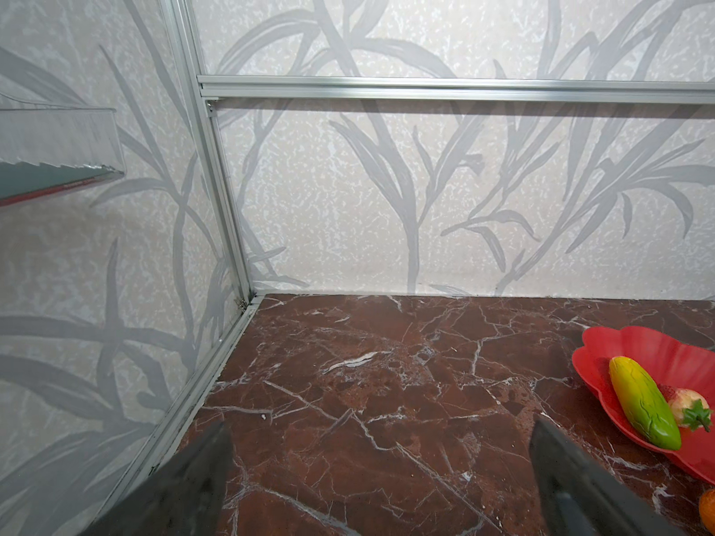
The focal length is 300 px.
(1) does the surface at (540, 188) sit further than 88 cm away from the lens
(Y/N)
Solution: N
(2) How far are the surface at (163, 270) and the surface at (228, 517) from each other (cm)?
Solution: 34.6 cm
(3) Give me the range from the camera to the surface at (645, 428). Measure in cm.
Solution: 35.7 cm
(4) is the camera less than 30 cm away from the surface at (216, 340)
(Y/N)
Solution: N
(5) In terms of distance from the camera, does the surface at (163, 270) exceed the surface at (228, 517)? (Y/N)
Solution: Y
